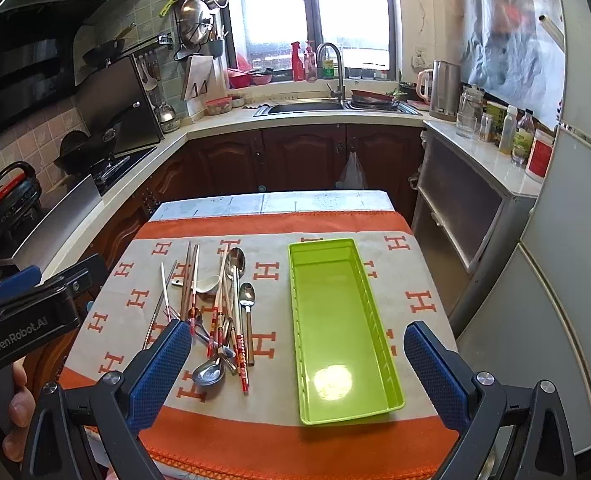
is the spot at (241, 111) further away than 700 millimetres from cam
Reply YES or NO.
YES

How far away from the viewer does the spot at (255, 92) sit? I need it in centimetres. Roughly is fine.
About 139 centimetres from the camera.

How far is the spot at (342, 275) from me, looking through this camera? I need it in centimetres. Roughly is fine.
45 centimetres, roughly.

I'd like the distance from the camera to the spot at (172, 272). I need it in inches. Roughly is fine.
Approximately 19 inches.

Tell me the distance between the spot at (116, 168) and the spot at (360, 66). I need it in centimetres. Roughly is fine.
About 144 centimetres.

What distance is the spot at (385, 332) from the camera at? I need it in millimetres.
Roughly 323 millimetres.

